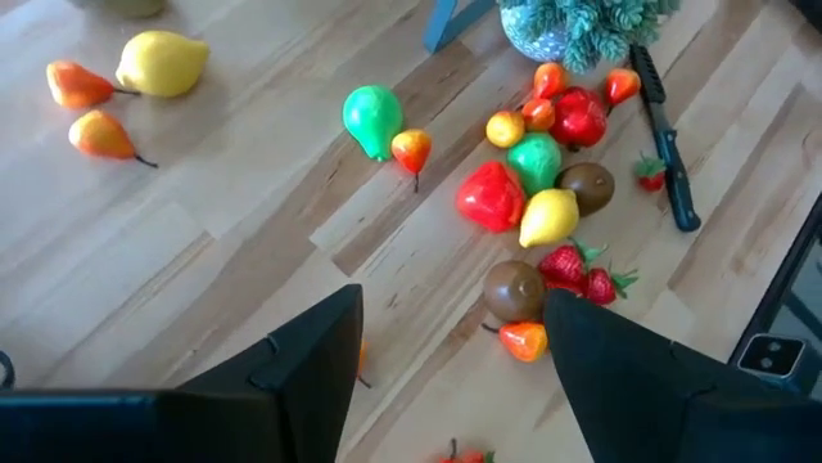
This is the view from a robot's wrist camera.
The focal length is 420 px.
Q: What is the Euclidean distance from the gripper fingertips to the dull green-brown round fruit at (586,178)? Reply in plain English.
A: Close to 29.8 cm.
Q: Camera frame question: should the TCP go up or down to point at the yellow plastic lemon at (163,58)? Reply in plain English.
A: The answer is up.
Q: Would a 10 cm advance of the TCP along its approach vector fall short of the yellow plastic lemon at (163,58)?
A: Yes
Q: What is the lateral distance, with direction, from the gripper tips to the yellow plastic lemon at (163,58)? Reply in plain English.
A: Best guess: 18.4 cm to the left.
